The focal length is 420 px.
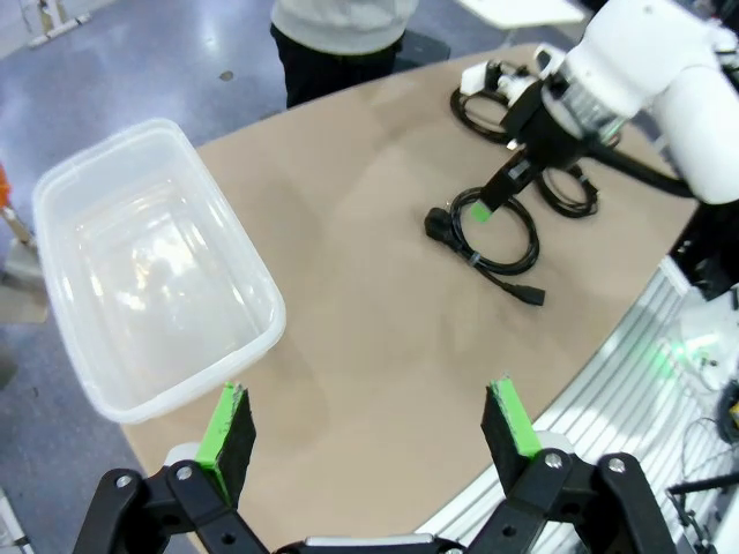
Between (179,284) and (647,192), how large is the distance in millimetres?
902

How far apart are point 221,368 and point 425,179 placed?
1.408ft

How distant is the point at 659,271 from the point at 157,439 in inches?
42.63

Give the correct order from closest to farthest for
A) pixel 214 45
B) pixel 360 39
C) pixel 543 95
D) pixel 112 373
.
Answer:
pixel 543 95
pixel 112 373
pixel 360 39
pixel 214 45

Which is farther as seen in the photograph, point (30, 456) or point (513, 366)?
point (30, 456)

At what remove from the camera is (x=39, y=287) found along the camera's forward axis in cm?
128.9

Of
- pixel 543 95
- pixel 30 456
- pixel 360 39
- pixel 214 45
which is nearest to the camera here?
pixel 543 95

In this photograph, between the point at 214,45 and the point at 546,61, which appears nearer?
the point at 546,61

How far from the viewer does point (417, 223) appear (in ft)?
1.943

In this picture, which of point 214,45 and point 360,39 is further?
point 214,45

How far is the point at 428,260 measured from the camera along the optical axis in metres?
0.569

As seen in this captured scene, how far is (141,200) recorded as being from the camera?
51.2cm

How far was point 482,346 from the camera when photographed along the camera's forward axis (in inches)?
20.73

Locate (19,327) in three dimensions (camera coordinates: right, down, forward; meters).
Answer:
(-1.351, 0.167, 1.204)

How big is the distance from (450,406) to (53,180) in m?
0.564

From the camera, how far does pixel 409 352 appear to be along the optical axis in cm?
50.6

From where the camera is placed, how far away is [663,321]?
79.3 cm

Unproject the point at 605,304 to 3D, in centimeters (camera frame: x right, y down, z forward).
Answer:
(37.9, 3.2, 59.7)

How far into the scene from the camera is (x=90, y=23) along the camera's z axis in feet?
6.660

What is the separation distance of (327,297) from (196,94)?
1.824m

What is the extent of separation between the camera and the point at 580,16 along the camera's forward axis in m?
1.166

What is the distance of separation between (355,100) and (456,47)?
2.154 metres

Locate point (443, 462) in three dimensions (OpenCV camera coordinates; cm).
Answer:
(8.8, 20.9, 45.4)
